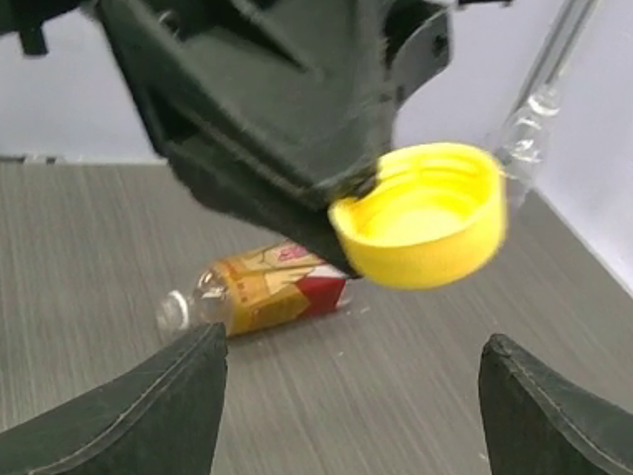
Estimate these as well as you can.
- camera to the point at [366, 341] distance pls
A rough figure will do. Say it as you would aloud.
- sixty centimetres
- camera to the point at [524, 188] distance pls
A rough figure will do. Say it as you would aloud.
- sixty-eight centimetres
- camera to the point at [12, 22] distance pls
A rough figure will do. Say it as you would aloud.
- twenty-five centimetres
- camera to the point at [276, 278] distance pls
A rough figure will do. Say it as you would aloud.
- fifty-four centimetres
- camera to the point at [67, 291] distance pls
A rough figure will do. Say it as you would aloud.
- fifty-six centimetres
